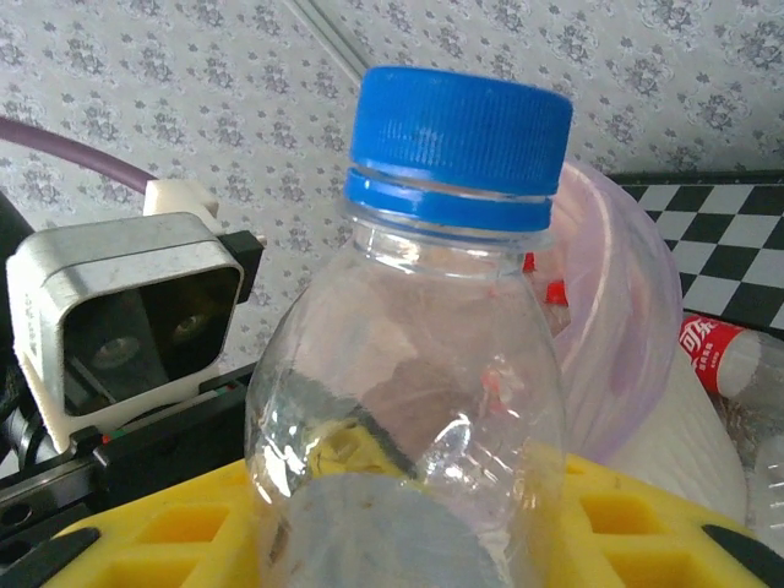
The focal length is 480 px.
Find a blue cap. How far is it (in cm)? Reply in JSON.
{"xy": [429, 125], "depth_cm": 6.7}
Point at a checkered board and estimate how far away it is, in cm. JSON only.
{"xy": [723, 229], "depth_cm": 48.9}
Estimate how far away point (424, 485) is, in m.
0.063
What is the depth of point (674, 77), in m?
0.509
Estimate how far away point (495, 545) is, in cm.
6.3
